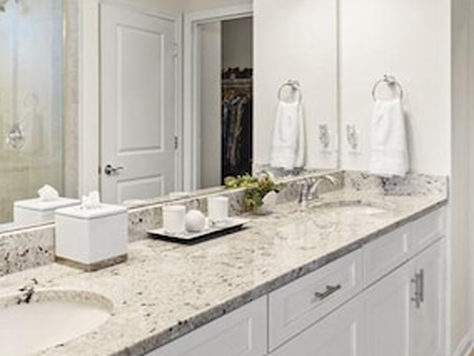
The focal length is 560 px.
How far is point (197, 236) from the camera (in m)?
1.86
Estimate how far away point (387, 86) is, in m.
2.93
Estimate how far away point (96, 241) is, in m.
1.47
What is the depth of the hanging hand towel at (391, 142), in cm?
281.6
